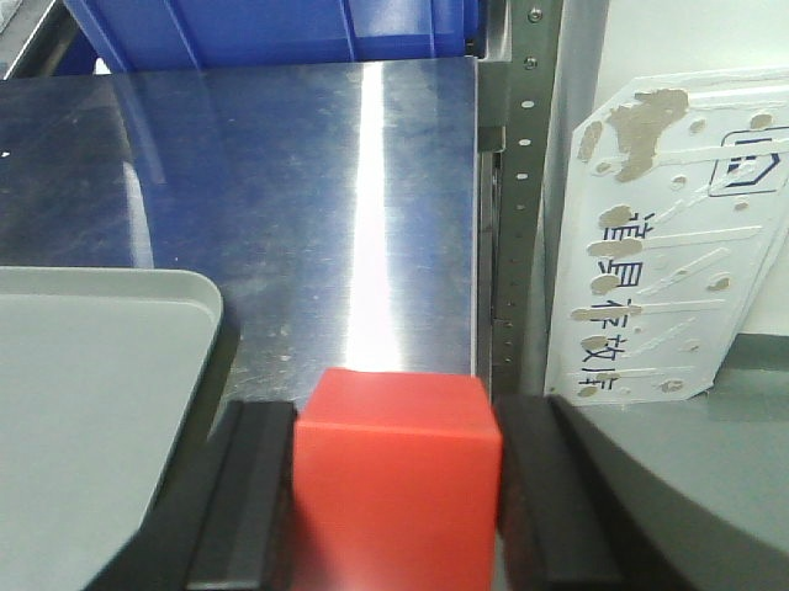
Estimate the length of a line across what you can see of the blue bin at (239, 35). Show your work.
Real size ≈ 32.3 cm
Endpoints: (86, 35), (472, 35)
Apparent size = 472 − 86 = 386 px
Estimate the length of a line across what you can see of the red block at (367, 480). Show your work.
Real size ≈ 3.3 cm
Endpoints: (294, 480), (498, 480)
Apparent size = 498 − 294 = 204 px
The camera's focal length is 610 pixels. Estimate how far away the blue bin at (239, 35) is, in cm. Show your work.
Depth = focal length × real size ÷ apparent size = 610 × 32.3 ÷ 386 = 51.0 cm
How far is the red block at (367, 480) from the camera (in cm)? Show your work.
Depth = focal length × real size ÷ apparent size = 610 × 3.3 ÷ 204 = 9.9 cm
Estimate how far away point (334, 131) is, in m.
0.444
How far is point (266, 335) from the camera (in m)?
0.325
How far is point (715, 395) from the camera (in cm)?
113.1
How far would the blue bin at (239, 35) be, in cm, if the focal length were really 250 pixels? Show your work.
Depth = focal length × real size ÷ apparent size = 250 × 32.3 ÷ 386 = 20.9 cm
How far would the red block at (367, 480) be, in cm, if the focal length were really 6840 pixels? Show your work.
Depth = focal length × real size ÷ apparent size = 6840 × 3.3 ÷ 204 = 110.6 cm
